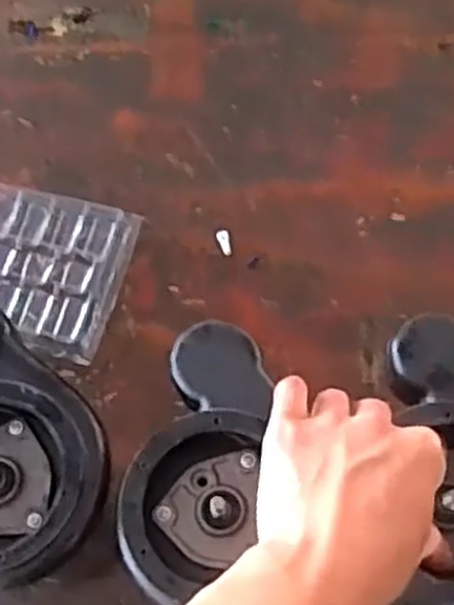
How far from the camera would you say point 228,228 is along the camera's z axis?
0.724 metres

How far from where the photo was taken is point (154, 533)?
44.8 centimetres

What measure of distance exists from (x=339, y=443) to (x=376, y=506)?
4.0cm

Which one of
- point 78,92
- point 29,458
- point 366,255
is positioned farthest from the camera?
point 78,92

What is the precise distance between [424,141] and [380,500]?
1.623 ft

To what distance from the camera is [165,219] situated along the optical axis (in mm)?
728

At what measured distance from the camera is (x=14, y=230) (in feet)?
2.362

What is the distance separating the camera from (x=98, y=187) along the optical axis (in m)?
0.743

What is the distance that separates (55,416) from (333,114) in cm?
45.7

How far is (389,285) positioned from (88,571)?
1.134 ft

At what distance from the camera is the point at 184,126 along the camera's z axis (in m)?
0.785

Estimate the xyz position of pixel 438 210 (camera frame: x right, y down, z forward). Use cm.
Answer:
(19.1, -8.2, 72.9)

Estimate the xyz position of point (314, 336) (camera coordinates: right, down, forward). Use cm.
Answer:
(7.3, 2.9, 67.5)

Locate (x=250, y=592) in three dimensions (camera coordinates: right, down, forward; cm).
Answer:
(0.9, 11.7, 31.3)

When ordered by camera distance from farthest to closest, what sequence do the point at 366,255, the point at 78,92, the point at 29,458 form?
the point at 78,92 → the point at 366,255 → the point at 29,458

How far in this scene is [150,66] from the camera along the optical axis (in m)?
0.813

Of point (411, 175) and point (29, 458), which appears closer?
point (29, 458)

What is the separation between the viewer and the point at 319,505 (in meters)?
0.353

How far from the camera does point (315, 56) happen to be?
2.677ft

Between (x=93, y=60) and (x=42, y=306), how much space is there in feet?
0.911

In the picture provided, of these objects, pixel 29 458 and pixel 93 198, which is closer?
pixel 29 458

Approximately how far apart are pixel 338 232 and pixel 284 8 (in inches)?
10.42
